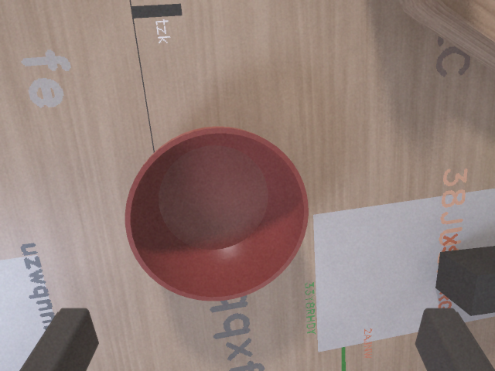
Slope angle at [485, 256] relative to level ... 90°
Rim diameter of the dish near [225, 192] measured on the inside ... 3.9 inches
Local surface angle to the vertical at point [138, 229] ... 9°
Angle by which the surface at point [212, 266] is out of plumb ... 28°
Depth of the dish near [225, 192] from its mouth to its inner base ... 1.5 inches
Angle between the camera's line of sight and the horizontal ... 72°
